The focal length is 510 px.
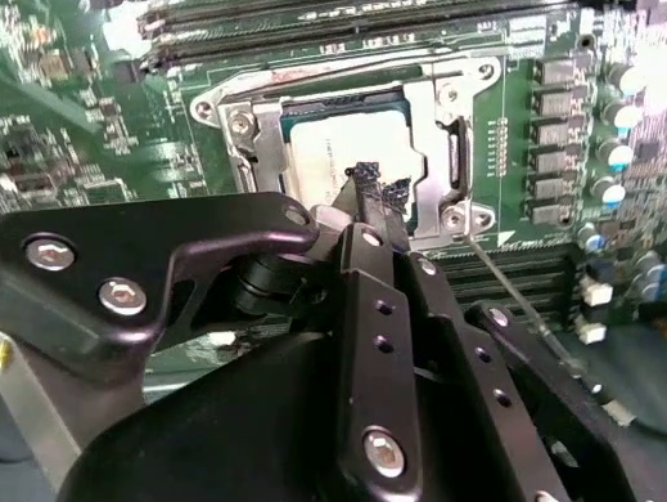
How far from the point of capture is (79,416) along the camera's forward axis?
6.5cm

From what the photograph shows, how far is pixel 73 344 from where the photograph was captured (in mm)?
66

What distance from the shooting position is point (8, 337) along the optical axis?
2.73 inches

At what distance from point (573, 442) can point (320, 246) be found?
6.5 centimetres

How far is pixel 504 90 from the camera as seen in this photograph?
0.168 meters

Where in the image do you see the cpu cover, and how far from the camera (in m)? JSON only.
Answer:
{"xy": [453, 155], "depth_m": 0.174}

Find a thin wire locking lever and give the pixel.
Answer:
[519, 299]

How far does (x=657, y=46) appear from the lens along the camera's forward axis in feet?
0.528

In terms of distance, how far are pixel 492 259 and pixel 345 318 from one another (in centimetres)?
13.3

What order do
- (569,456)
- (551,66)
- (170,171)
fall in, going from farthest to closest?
(170,171) → (551,66) → (569,456)

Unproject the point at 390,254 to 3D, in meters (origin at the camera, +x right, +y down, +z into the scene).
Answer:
(0.013, 0.001, 0.121)

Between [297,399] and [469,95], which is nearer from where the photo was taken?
[297,399]

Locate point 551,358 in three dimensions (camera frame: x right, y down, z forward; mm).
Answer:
(49, 24, 115)

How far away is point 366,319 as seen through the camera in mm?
87

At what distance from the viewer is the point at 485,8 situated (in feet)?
0.503

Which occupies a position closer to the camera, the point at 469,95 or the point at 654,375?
the point at 469,95

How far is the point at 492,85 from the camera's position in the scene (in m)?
0.167
